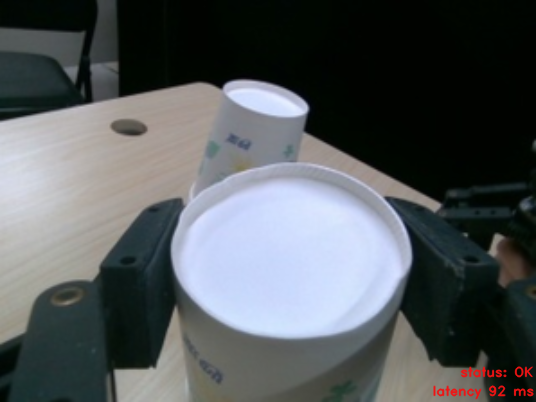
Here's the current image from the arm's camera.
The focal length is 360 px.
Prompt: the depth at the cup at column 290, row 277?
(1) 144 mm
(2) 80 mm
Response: 2

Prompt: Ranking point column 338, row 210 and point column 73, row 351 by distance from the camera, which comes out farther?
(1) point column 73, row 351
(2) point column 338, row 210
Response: 2

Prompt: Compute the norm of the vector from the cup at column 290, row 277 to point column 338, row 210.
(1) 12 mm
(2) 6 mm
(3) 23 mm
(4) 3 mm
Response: 3

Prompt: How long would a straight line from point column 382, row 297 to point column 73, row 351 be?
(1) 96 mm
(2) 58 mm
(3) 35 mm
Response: 2

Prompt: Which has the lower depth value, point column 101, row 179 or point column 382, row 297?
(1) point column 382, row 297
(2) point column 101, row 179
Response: 1

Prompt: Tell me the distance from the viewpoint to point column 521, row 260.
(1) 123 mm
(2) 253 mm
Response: 2

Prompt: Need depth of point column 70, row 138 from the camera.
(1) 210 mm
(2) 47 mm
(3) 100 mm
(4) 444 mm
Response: 4

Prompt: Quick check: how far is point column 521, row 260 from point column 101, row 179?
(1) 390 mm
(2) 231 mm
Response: 1

